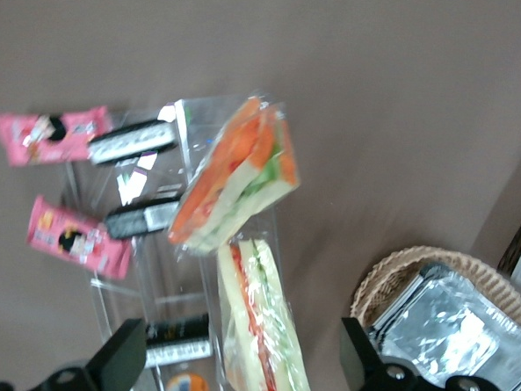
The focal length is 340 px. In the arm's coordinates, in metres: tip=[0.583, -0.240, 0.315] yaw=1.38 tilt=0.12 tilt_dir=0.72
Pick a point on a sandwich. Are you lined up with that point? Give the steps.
Sandwich: at (264, 363)
Spot straight below the gripper: (238, 198)
Error right in the image ≈ 0.013 m
Error up in the image ≈ -0.089 m
Image right, in the arm's axes = (cos(yaw), sin(yaw)) = (cos(1.38), sin(1.38)) = (0.190, 0.982)
Image up, in the arm's axes = (-sin(yaw), cos(yaw)) = (-0.982, 0.190)
Move = error right · image right + error up · image up = 0.013 · (0.190, 0.982) + (-0.089) · (-0.982, 0.190) = (0.090, -0.004) m
Target = tip + move = (0.583, -0.240) + (0.090, -0.004) = (0.673, -0.244) m
Length of the move = √(0.090² + (-0.004)²) = 0.090 m
Lined up (within 0.02 m)? 0.090 ≥ 0.02, so no
